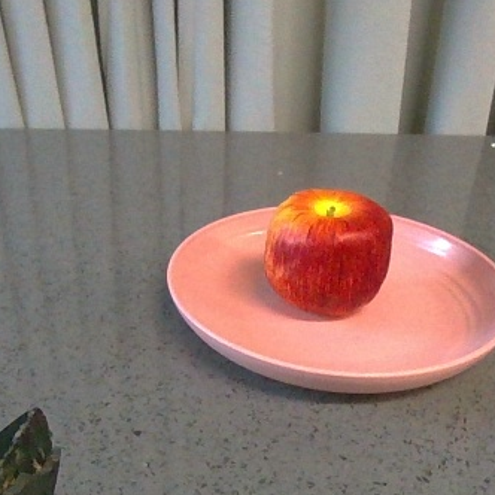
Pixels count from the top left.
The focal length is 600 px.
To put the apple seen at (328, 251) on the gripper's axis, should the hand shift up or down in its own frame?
down
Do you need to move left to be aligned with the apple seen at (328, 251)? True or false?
false
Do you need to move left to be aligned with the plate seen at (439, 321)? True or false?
false
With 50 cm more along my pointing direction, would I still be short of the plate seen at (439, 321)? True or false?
false
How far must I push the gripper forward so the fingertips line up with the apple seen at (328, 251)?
about 0.20 m
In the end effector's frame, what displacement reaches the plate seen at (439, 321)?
right 0.11 m, down 0.12 m, forward 0.21 m
